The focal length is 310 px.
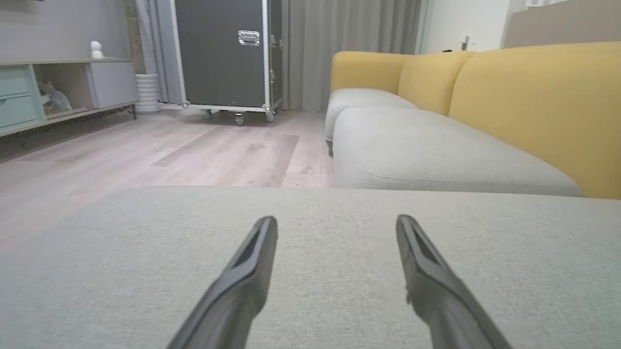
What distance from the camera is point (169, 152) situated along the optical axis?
6.271 feet

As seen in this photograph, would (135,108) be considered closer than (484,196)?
No

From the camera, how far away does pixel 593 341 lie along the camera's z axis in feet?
0.635

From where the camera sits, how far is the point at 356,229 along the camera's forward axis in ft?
1.121

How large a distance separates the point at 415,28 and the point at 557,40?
2.368 meters

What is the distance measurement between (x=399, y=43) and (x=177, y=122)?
8.082 ft

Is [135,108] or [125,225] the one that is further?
[135,108]

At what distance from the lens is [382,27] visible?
3406mm

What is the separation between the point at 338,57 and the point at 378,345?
9.380ft

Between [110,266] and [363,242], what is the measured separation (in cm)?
24.2

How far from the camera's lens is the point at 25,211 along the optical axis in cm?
116.9

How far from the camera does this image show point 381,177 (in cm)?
67.4

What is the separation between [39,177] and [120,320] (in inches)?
66.42

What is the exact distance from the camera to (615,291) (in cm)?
23.8

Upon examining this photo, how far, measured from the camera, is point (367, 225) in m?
0.351

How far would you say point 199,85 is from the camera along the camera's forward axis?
260.0 cm

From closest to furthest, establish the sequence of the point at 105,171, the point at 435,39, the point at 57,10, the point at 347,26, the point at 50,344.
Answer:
1. the point at 50,344
2. the point at 105,171
3. the point at 57,10
4. the point at 435,39
5. the point at 347,26

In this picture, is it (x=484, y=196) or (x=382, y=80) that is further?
(x=382, y=80)

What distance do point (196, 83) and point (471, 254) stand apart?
266.8 cm

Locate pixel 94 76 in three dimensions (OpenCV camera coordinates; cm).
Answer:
(-150.3, -67.8, 226.1)

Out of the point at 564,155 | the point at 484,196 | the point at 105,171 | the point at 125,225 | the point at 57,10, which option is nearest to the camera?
the point at 125,225

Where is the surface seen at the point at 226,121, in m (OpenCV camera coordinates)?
(-0.755, -0.476, 2.867)

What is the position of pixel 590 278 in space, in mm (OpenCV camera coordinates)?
(266, 98, 256)
